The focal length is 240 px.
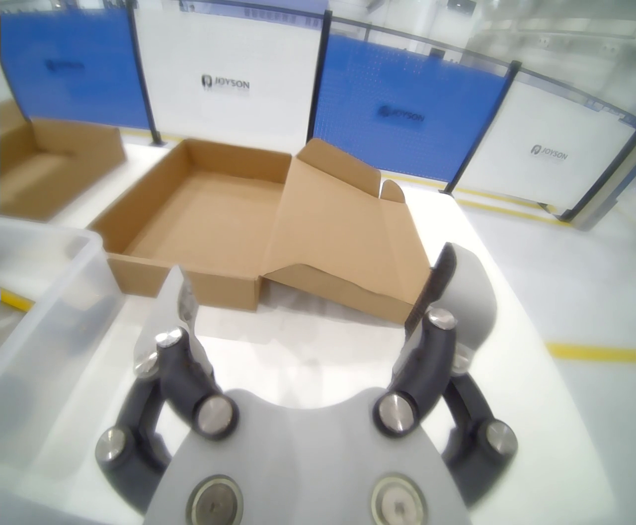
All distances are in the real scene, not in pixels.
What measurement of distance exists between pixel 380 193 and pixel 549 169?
296.2 cm

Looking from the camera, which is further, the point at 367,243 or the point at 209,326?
the point at 367,243

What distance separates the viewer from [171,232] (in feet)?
1.21

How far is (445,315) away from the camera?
8.2 cm

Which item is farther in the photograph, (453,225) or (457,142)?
(457,142)

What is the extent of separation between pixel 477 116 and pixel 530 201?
1.31 metres

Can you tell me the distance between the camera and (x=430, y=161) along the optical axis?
7.585 ft

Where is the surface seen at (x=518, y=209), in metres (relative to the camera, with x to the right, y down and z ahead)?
(2.280, -0.508, 2.555)

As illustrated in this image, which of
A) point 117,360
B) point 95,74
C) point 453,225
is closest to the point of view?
point 117,360

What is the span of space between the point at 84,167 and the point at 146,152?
0.15m

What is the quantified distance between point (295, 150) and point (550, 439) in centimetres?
244.6

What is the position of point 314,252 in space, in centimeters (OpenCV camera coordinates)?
(0.1, -0.3, 31.8)

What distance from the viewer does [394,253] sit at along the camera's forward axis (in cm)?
39.8

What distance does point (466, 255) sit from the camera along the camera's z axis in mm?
92

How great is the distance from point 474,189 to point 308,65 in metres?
2.05

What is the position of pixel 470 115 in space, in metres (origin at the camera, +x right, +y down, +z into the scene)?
(1.371, -1.220, 2.006)

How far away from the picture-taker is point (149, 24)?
5.533 ft

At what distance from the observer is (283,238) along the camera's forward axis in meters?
0.31

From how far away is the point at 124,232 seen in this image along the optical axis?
32.9cm

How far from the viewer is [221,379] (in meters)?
0.24

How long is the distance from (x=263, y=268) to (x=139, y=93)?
9.028ft

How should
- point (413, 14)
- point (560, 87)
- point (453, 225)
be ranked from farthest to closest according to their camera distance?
point (560, 87) > point (413, 14) > point (453, 225)

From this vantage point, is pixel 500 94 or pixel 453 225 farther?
pixel 500 94
